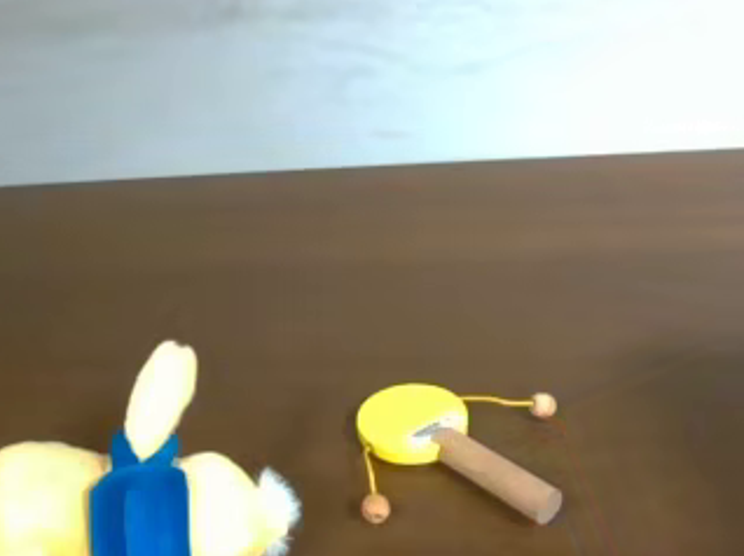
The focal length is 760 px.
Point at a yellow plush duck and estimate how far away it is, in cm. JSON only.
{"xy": [134, 524], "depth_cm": 26.1}
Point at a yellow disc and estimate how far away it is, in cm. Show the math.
Position in the image: (403, 409)
Opposite edges: (356, 424), (466, 424)
Size in the image = 466 − 356 = 110 px
True size ≈ 4.9 cm
Depth = focal length × true size / size in the image = 760 × 4.9 / 110 = 33.9 cm
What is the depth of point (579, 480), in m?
0.318
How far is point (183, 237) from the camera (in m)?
0.548
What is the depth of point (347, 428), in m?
0.362
